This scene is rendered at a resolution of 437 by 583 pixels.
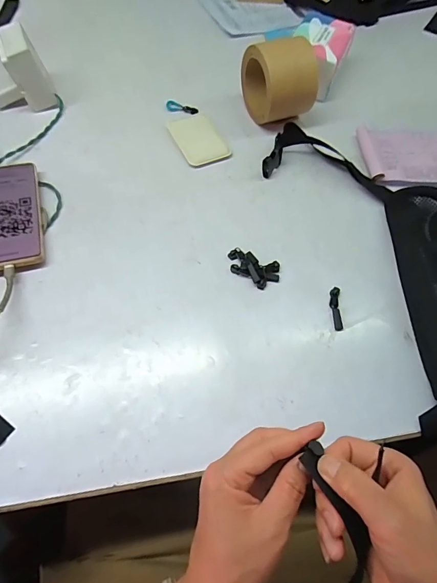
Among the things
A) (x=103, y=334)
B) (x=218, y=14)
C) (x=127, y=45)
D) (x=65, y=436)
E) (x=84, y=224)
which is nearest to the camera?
(x=65, y=436)

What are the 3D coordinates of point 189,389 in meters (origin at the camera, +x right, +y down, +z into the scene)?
(-0.030, 0.102, 0.386)

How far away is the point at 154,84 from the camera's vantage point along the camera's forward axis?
0.614 m

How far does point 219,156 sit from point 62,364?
35.9 cm

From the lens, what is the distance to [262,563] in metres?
0.242

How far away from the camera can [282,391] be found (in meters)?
0.388

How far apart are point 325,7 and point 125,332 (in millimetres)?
762

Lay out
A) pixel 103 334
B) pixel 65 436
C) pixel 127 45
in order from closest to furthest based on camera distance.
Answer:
pixel 65 436
pixel 103 334
pixel 127 45

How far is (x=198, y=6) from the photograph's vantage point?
2.434 feet

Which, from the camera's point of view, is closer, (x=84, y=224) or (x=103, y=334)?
(x=103, y=334)

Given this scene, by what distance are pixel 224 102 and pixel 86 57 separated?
0.847 feet

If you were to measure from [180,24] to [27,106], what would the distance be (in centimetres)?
33.8

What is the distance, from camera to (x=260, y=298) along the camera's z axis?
1.438ft

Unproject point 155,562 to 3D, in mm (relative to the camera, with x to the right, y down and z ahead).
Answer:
(-67, 287, 394)

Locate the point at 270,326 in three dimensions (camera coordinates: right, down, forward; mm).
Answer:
(59, 40, 423)

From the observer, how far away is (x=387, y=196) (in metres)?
0.506

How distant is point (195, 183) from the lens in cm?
52.2

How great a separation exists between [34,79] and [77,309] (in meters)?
0.371

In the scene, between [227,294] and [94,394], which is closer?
[94,394]

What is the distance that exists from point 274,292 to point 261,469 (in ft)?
0.726

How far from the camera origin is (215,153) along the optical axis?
1.806ft

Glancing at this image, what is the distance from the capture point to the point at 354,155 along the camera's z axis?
554mm
